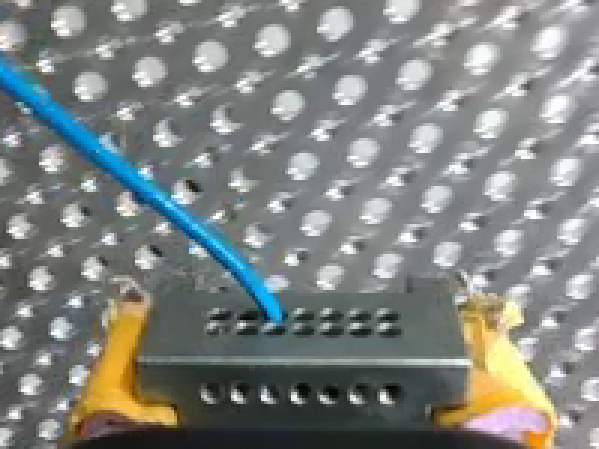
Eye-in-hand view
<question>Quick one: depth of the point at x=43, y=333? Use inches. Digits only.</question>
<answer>12.7</answer>
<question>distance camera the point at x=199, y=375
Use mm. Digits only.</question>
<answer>112</answer>
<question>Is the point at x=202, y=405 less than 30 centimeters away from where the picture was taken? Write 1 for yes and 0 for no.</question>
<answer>1</answer>
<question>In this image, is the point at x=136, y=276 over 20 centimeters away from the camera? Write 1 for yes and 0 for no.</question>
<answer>1</answer>
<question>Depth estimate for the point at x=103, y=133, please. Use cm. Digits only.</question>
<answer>29.4</answer>
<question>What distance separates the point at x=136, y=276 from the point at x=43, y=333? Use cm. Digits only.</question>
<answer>4.3</answer>
